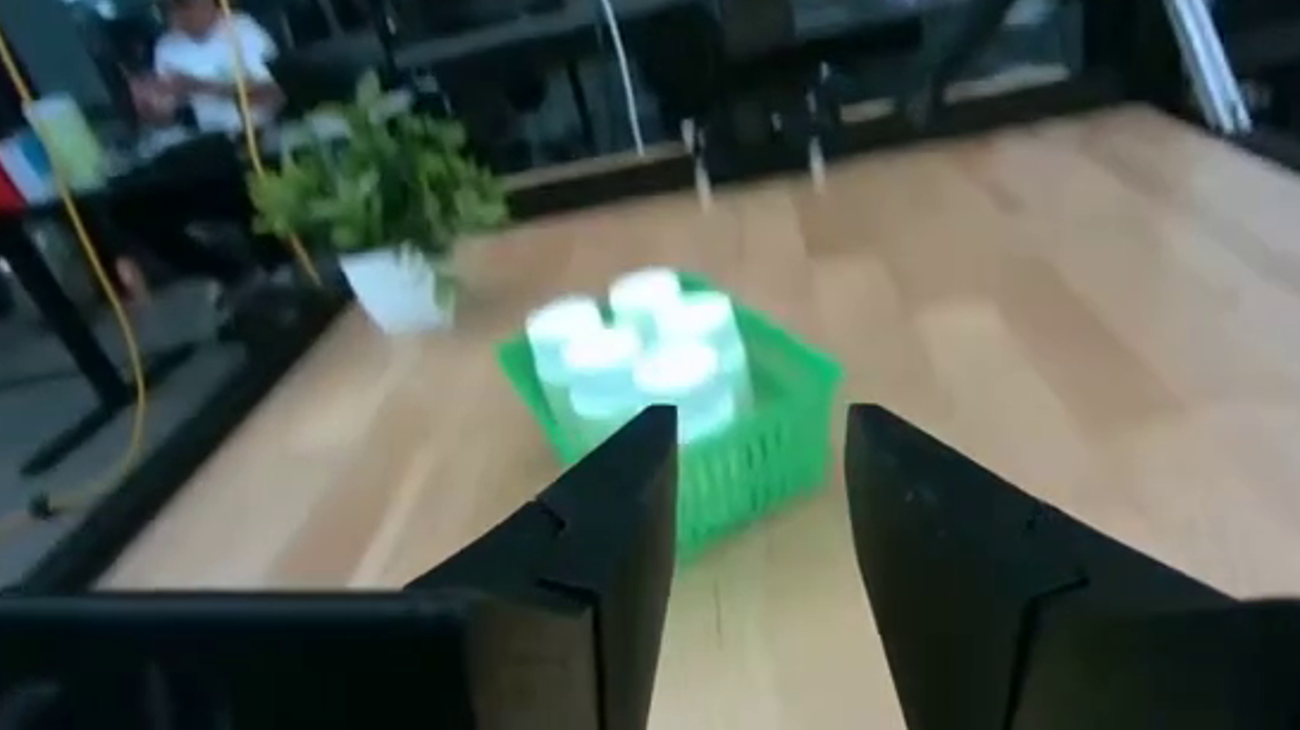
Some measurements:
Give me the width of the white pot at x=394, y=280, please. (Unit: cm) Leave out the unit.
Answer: 6.0
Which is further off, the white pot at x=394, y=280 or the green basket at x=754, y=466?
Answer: white pot
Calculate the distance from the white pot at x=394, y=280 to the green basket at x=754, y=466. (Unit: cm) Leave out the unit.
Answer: 34.9
